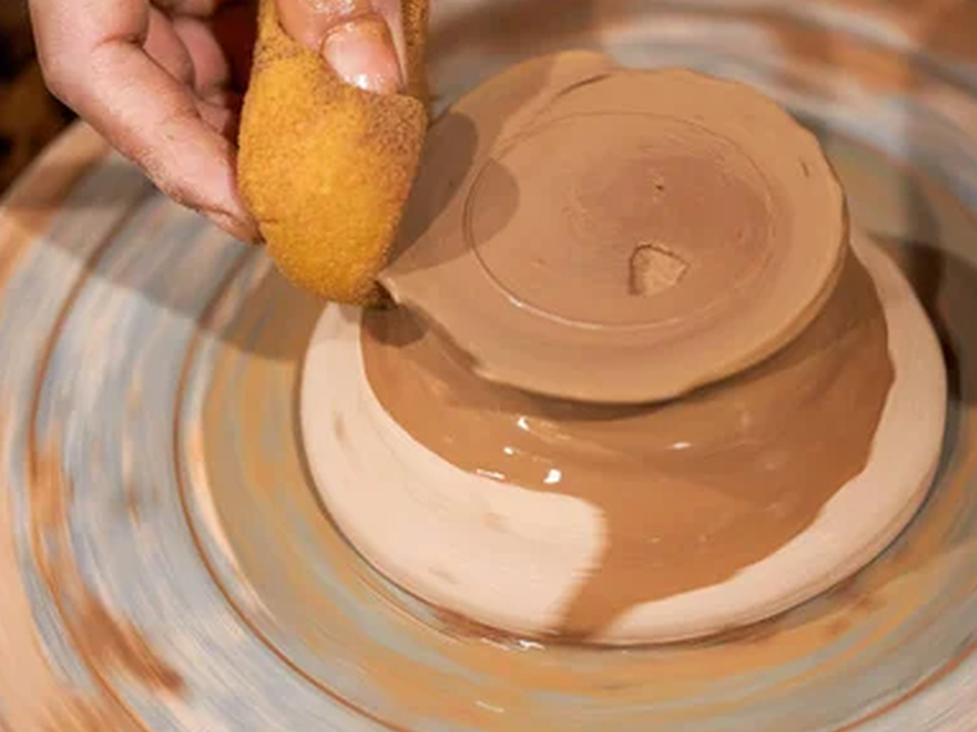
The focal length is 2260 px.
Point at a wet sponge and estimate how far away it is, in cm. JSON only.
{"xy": [332, 151], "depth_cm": 47.6}
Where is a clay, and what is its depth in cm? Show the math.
Location: (626, 355)
Edge pixels: (320, 483), (881, 258)
Apparent size = √((881 - 320)² + (483 - 258)²) = 604 px
Actual size ≈ 13.7 cm
Distance = focal length · actual size / apparent size = 2260 · 13.7 / 604 = 51.3 cm
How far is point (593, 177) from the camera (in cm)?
52.0
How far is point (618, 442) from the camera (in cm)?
50.6
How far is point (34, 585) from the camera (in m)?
0.54
